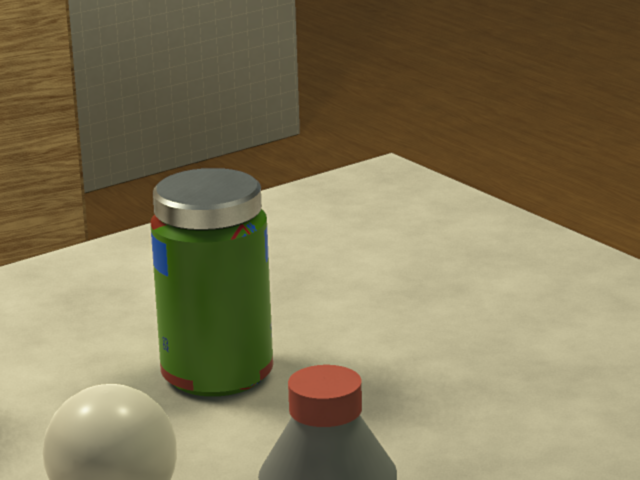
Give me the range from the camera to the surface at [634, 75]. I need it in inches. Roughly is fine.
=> Seen from the camera, the surface at [634, 75] lies at a depth of 150 inches.
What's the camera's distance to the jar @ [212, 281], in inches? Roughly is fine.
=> Looking through the camera, the jar @ [212, 281] is about 41 inches away.
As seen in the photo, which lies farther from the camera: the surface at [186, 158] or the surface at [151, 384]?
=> Depth comparison of the surface at [186, 158] and the surface at [151, 384]: the farther is the surface at [186, 158].
